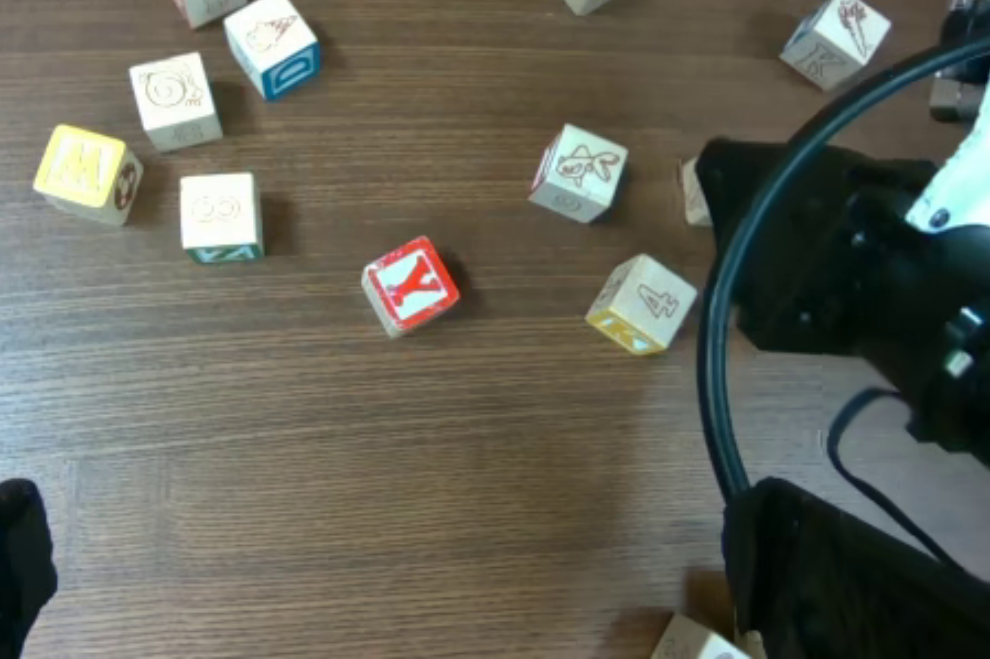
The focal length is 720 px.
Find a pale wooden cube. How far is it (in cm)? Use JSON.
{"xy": [87, 173], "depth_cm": 28.9}
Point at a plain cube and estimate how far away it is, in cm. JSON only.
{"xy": [274, 42], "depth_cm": 30.9}
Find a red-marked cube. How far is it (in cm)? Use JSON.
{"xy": [406, 281], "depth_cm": 29.1}
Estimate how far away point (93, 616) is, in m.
0.281
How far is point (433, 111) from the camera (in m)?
0.342
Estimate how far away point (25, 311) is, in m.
0.304
